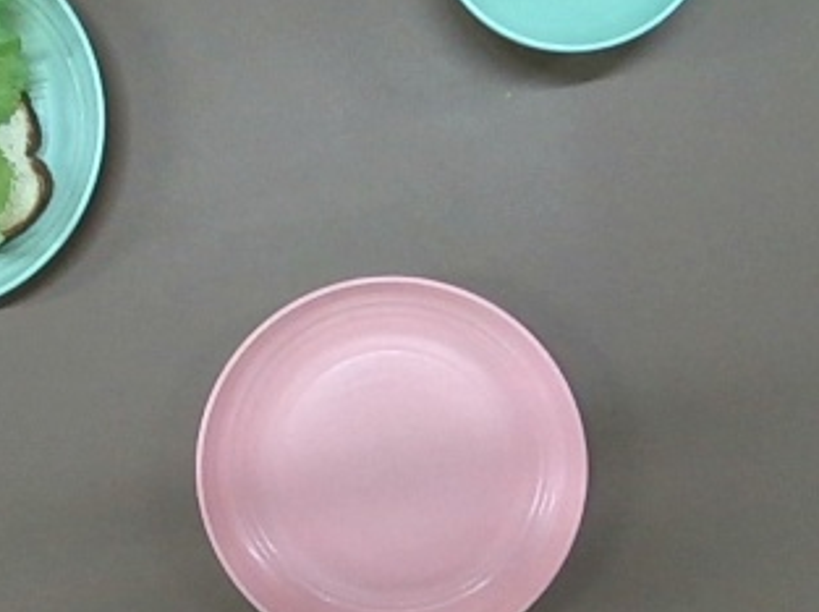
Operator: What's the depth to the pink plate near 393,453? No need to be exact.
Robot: Depth: 0.53 metres.
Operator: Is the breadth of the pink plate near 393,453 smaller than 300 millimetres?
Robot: Yes.
